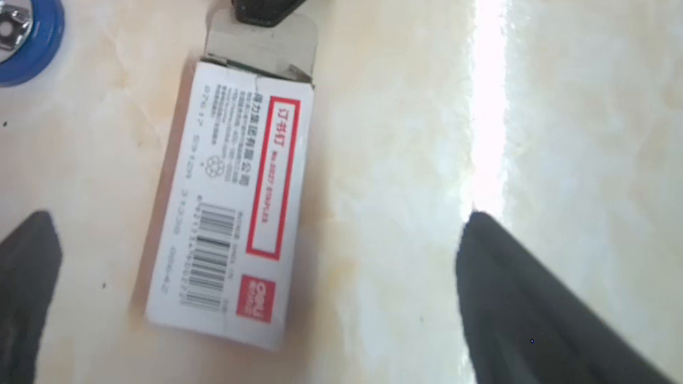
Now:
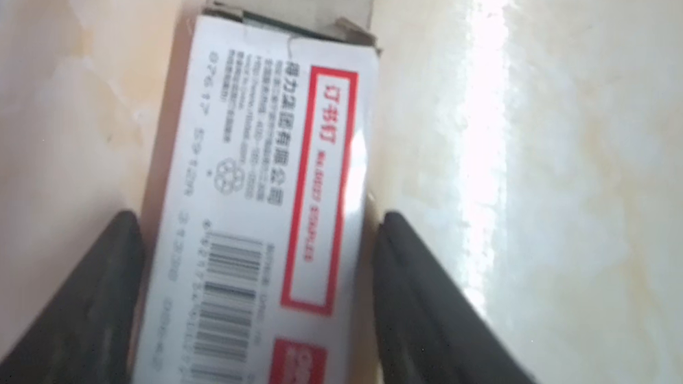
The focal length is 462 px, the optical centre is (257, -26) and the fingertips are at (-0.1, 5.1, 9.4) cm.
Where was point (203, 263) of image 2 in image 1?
[196, 223]
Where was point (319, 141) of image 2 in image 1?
[273, 144]
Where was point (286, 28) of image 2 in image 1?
[255, 71]
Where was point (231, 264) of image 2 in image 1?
[214, 224]
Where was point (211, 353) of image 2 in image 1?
[199, 284]
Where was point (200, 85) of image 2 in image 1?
[197, 107]
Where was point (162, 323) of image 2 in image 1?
[168, 263]
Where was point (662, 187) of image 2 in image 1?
[514, 190]
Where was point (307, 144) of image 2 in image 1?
[266, 146]
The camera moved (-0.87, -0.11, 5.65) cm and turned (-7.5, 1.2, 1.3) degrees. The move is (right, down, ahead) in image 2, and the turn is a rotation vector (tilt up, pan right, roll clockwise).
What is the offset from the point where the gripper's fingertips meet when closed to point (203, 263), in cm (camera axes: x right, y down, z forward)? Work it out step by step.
Same point in image 1: (196, 223)
Lens distortion: small
Corrected for the turn = (196, 223) rotated by (7.5, -1.2, -1.3) degrees = (195, 152)
Disparity in y = 152 - 263 = -111 px
Pixels from centre = 152 - (-26) = 178 px
Depth = (focal length * move down - pixels from centre * move ahead) / disparity = (462 * (-0.11) - 178 * 5.65) / (-111) = (-50.82 - 1005.7) / (-111) = -1056.52 / (-111) = 9.5 cm
Right of the camera: about -1.1 cm
Down from the camera: about 5.6 cm
From the fingertips = (right, down, depth) - fingertips = (-1.1, 5.6, 9.5) - (-0.1, 5.1, 9.4) = (-1.0, 0.5, 0.1) cm
Would the fingertips close on that exact spot? yes
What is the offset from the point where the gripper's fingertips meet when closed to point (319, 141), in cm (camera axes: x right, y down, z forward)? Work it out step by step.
Same point in image 1: (273, 144)
Lens distortion: small, but non-square pixels can throw off triangulation
Estimated depth: about 9.5 cm
Right of the camera: about 1.3 cm
Down from the camera: about 3.2 cm
From the fingertips = (right, down, depth) - fingertips = (1.3, 3.2, 9.5) - (-0.1, 5.1, 9.4) = (1.4, -1.9, 0.1) cm
Would the fingertips close on that exact spot? maybe
